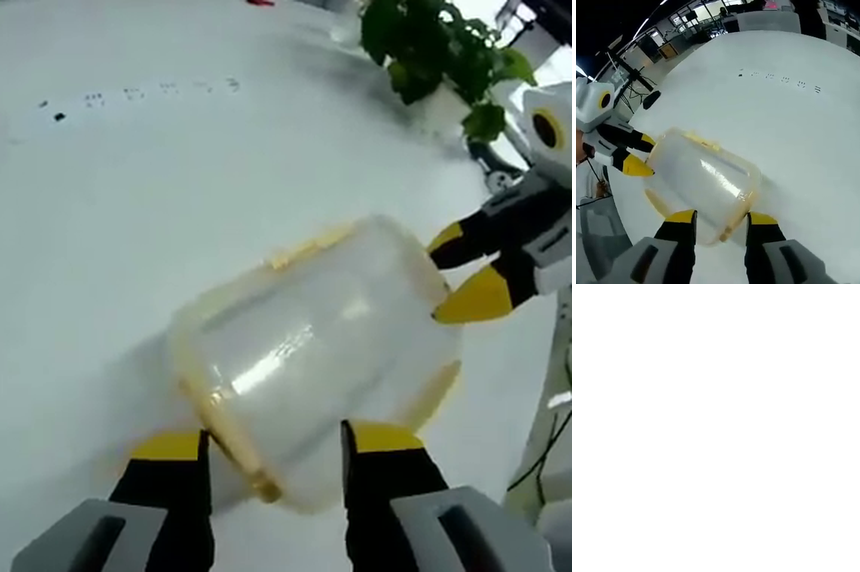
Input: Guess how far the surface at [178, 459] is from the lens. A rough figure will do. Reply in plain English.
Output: The depth of the surface at [178, 459] is 8 centimeters.
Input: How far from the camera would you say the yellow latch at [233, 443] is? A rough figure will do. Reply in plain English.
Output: Seen from the camera, the yellow latch at [233, 443] lies at a depth of 11 centimeters.
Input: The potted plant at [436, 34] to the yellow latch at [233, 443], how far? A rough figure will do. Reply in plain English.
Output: The 3D distance between the potted plant at [436, 34] and the yellow latch at [233, 443] comes to 57 centimeters.
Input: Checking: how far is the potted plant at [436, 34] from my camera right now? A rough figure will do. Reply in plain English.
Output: The potted plant at [436, 34] is at a depth of 33 centimeters.
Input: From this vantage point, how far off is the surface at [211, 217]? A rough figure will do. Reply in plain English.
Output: Looking through the camera, the surface at [211, 217] is about 23 centimeters away.
